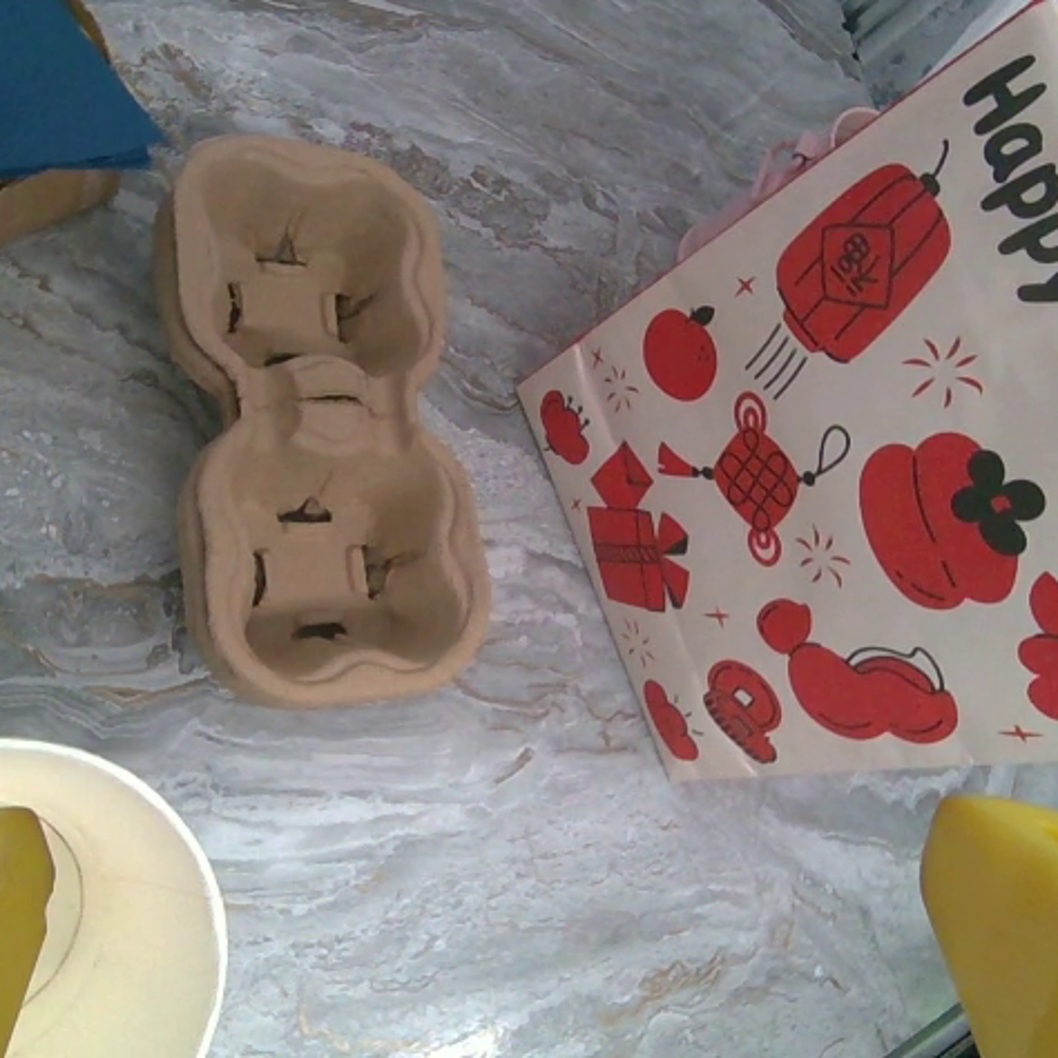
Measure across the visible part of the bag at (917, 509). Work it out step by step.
Real size ≈ 20.2 cm
Edge pixels: (788, 179), (1015, 759)
Apparent size = √((1015 − 788)² + (759 − 179)²) = 623 px
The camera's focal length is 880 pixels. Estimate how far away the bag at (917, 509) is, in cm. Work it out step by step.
Depth = focal length × real size / apparent size = 880 × 20.2 / 623 = 28.5 cm
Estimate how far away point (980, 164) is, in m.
0.237
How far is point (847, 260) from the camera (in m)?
0.277
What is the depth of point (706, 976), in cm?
40.8
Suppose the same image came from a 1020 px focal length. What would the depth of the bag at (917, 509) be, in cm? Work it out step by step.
Depth = focal length × real size / apparent size = 1020 × 20.2 / 623 = 33.1 cm
